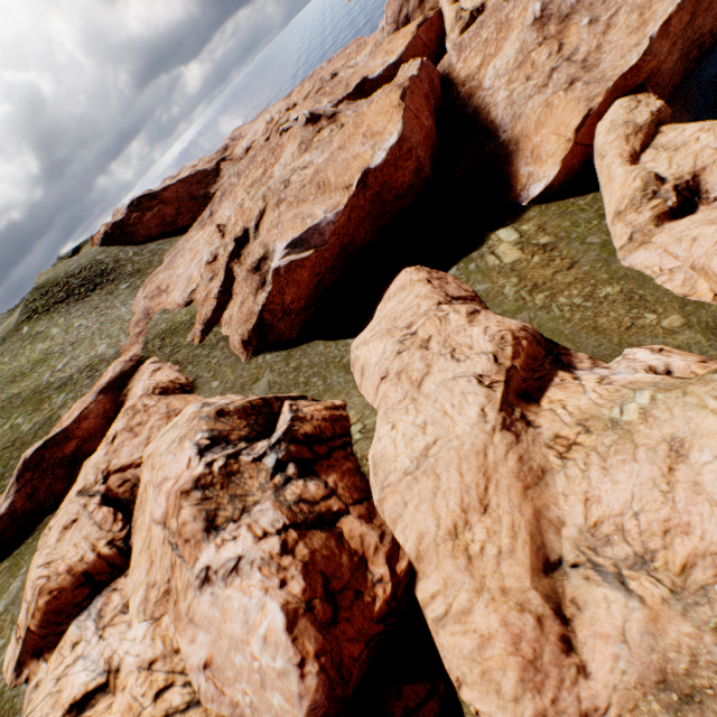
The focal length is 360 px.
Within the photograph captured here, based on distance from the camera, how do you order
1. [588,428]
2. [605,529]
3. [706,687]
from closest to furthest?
[706,687] → [605,529] → [588,428]

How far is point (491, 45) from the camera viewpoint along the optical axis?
39.9 meters

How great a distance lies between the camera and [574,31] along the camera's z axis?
32.0 meters

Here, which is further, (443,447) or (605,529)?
(443,447)

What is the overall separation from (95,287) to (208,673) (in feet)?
177

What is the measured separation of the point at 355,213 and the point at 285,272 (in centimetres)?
858

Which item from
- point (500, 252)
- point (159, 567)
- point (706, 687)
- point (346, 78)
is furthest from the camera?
point (346, 78)

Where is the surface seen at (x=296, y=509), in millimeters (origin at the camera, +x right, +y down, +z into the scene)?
(-2561, 6206, 14766)

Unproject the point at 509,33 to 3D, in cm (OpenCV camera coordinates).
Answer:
(1608, -3472, 3825)

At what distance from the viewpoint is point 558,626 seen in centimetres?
1173

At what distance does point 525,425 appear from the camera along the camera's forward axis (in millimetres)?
15570

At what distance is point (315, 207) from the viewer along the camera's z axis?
3083cm

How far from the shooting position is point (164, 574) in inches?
653

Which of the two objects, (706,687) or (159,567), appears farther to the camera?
(159,567)

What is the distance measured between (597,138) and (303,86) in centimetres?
5934

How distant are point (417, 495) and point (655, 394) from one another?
9.68m

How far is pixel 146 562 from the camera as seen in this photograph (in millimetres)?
17609

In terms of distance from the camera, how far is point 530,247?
26531mm

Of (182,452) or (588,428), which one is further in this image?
(182,452)

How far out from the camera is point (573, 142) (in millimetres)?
27250

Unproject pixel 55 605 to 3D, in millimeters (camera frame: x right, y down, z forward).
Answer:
(-14714, 11994, 17406)

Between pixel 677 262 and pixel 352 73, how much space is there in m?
61.3

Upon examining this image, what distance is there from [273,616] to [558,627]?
9.29 meters
